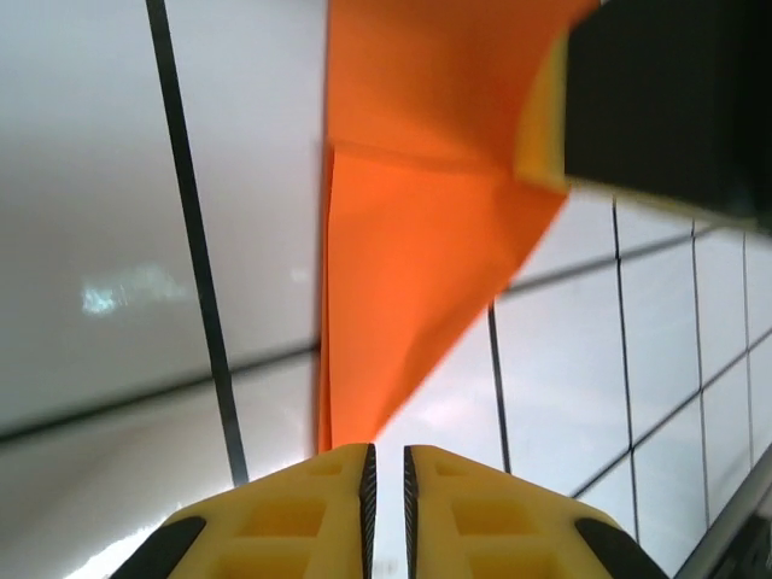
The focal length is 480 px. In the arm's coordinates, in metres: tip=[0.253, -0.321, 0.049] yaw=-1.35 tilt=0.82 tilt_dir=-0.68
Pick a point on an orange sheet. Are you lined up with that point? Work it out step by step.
Orange sheet: at (432, 226)
Going straight down, the gripper lands at: (288, 422)
Error right in the picture ≈ 0.049 m
Error up in the picture ≈ 0.056 m
Picture right, in the arm's axes = (cos(yaw), sin(yaw)) = (cos(-1.35), sin(-1.35)) = (0.219, -0.976)
Picture up, in the arm's axes = (-sin(yaw), cos(yaw)) = (0.976, 0.219)
Move = error right × picture right + error up × picture up = 0.049 × (0.219, -0.976) + 0.056 × (0.976, 0.219) = (0.065, -0.036) m
Goal = tip + move = (0.253, -0.321) + (0.065, -0.036) = (0.318, -0.357) m
Distance to move = √(0.065² + (-0.036)²) = 0.074 m
Lined up (within 0.02 m)? 0.074 ≥ 0.02, so no
